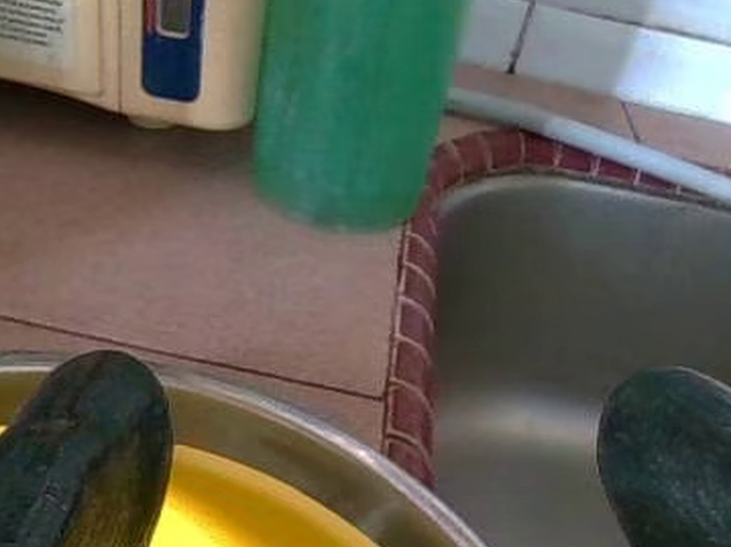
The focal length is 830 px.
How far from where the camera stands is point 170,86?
25.7 cm

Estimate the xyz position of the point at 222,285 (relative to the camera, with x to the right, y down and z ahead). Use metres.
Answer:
(-0.042, 0.004, 0.237)

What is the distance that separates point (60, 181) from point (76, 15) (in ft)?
0.171

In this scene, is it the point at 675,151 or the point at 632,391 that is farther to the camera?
the point at 675,151

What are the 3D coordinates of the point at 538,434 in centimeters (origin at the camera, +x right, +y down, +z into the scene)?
(8.8, 8.4, 41.7)

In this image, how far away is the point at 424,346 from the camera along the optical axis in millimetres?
238

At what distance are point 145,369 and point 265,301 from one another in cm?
13.7

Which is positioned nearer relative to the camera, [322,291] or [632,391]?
[632,391]

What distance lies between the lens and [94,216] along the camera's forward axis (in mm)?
252

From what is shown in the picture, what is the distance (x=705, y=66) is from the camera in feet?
1.401

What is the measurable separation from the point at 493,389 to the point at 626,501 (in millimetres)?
313

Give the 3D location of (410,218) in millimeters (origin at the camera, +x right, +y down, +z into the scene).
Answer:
(15, -18, 289)

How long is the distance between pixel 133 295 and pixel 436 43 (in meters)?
0.116

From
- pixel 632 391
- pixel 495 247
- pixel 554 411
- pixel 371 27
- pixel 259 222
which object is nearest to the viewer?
pixel 632 391

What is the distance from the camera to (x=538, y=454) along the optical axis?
413mm

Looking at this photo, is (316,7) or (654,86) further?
(654,86)

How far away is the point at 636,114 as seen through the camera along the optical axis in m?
0.425

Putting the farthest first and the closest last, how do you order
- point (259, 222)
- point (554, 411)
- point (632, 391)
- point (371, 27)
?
point (554, 411)
point (259, 222)
point (371, 27)
point (632, 391)

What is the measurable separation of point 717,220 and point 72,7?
280 millimetres

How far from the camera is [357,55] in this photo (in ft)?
0.789

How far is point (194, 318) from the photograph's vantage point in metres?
0.222

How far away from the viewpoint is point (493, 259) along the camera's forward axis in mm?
366

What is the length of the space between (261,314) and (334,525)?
0.103 metres
